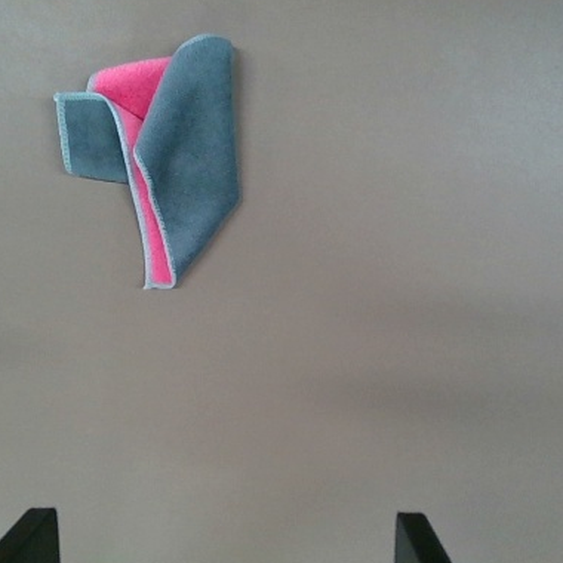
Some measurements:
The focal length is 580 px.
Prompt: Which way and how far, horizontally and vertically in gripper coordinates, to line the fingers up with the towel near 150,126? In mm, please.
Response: 90 left, 183 up

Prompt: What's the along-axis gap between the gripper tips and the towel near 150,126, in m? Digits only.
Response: 0.355

